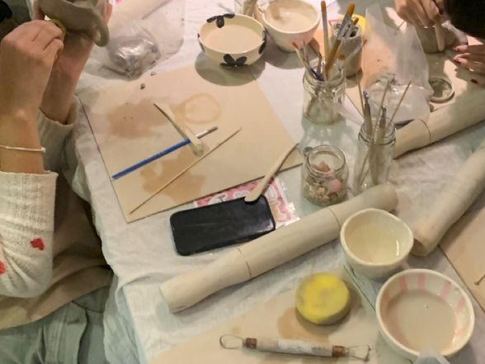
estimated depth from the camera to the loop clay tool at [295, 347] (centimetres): 102.0
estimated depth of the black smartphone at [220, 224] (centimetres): 114.3
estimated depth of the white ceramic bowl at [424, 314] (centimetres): 105.8
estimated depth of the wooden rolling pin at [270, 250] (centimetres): 109.2
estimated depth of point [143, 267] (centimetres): 110.4
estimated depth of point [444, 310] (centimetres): 106.1
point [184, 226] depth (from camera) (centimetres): 113.6
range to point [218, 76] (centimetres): 136.3
